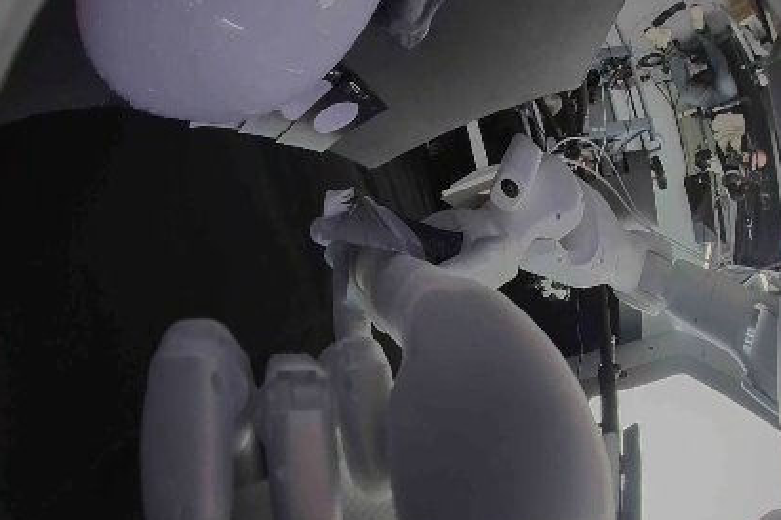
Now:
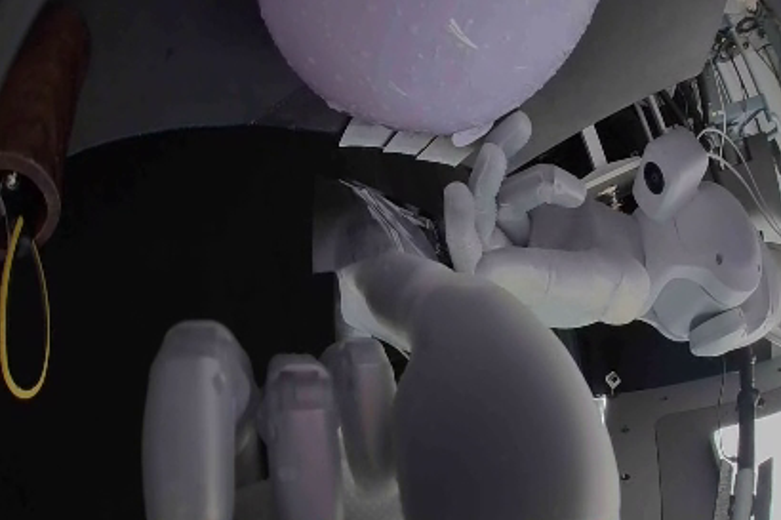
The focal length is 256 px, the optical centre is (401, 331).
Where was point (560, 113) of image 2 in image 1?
[429, 111]
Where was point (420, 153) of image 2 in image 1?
[280, 136]
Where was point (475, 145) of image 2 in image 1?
[339, 133]
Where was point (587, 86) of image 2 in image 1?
[456, 86]
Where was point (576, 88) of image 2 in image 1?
[444, 86]
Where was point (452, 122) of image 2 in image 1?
[225, 114]
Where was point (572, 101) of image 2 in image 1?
[441, 99]
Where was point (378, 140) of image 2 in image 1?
[231, 123]
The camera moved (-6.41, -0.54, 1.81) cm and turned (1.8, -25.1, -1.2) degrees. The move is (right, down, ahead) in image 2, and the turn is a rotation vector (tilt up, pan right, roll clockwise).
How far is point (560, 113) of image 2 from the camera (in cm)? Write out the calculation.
In image 1: (429, 111)
Lens distortion: too large to triangulate
Depth by eye ≈ 39.9 cm
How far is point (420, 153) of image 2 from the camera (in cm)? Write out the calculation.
In image 1: (280, 136)
Lens distortion: too large to triangulate
Depth by eye ≈ 41.0 cm
